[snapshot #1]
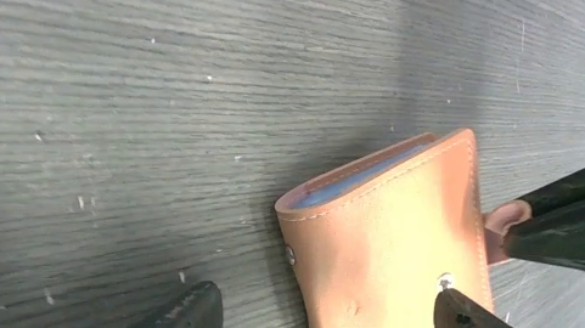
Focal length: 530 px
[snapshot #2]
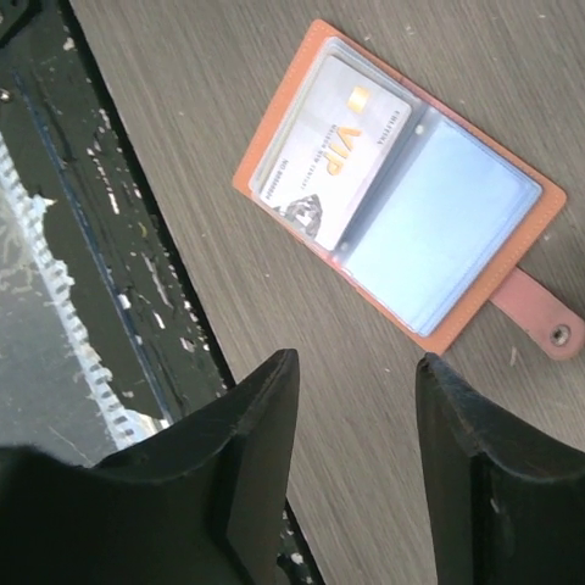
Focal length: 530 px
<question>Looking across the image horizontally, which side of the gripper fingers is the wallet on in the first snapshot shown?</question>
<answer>Right</answer>
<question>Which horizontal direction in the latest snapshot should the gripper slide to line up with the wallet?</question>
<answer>Right</answer>
